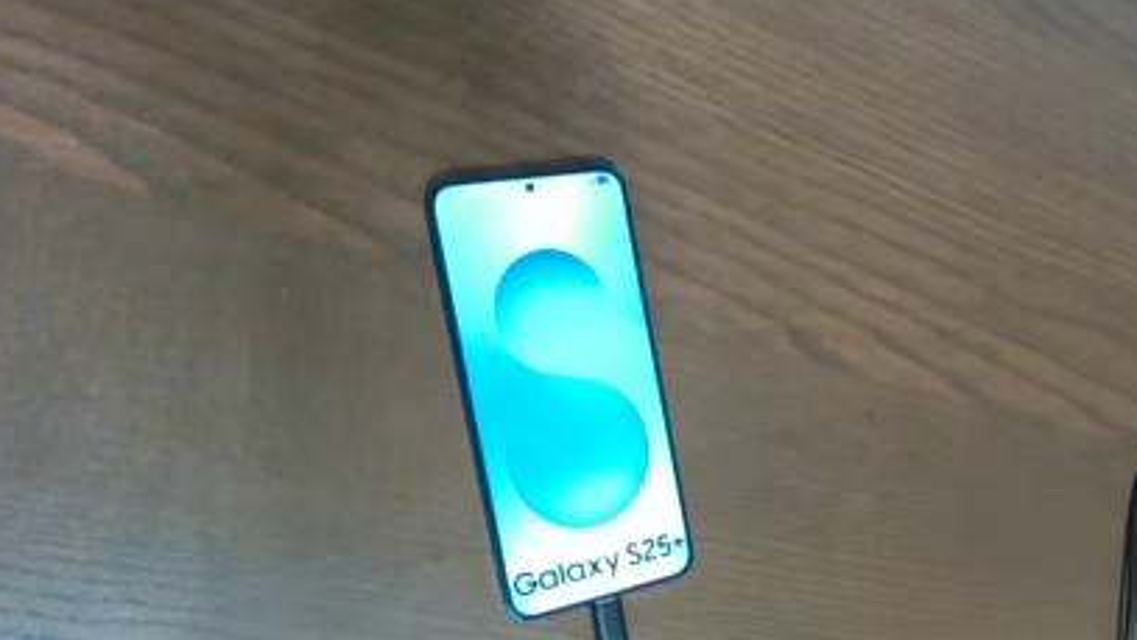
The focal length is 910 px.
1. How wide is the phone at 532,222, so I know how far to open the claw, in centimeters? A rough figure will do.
Around 7 cm
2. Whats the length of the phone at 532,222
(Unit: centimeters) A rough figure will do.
Around 16 cm
